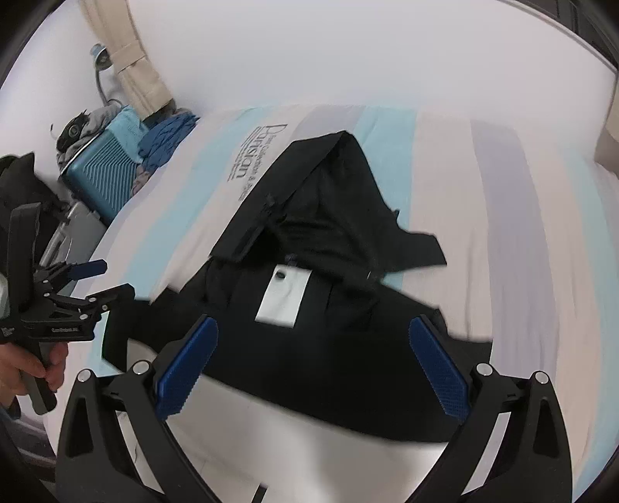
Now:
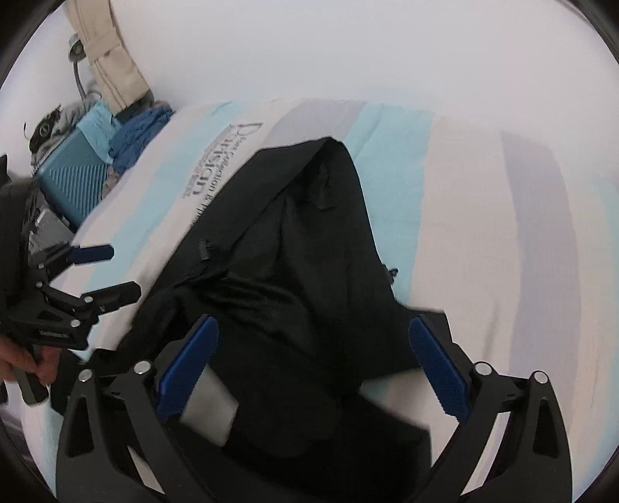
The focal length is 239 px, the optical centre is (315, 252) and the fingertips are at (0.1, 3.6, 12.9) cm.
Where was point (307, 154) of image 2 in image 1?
[331, 143]
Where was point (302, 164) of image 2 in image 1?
[328, 149]
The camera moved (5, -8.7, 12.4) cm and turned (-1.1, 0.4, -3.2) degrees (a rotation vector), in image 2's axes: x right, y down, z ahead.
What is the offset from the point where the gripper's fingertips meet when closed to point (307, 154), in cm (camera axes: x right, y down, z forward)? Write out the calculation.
In image 1: (331, 143)
Lens distortion: too large to triangulate
Depth: about 30.6 cm
Right of the camera: about -1.1 cm
Down from the camera: about -13.4 cm
Offset = (right, down, depth) - fingertips = (-1.1, -13.4, 30.6) - (0.1, 3.6, 12.9) = (-1.2, -17.0, 17.7) cm
Between the fingers? no
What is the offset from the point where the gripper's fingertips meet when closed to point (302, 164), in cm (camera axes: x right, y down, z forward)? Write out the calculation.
In image 1: (328, 149)
Lens distortion: too large to triangulate
Depth: about 29.9 cm
Right of the camera: about -1.7 cm
Down from the camera: about -11.7 cm
Offset = (right, down, depth) - fingertips = (-1.7, -11.7, 29.9) - (0.1, 3.6, 12.9) = (-1.8, -15.3, 17.0) cm
Between the fingers? no
